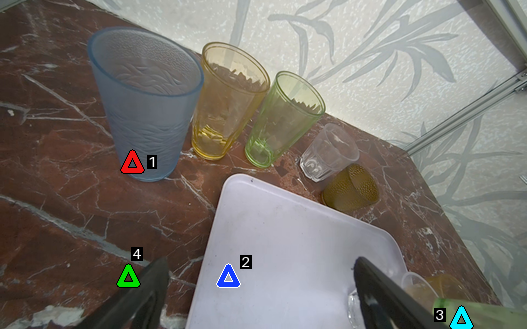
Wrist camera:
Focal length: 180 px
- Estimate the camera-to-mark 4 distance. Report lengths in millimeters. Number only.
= 182
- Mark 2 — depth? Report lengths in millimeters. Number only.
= 220
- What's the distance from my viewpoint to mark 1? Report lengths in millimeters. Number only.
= 201
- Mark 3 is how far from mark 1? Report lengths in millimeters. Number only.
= 340
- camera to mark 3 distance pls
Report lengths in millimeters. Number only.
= 158
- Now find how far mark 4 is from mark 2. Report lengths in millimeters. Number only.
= 101
